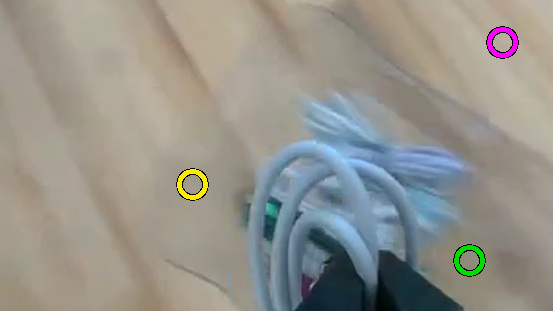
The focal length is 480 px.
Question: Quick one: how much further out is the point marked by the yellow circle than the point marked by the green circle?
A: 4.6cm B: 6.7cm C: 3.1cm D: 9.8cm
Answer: D

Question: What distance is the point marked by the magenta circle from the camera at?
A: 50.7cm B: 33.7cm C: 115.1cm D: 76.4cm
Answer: B

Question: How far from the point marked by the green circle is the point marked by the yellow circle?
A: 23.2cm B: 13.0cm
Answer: A

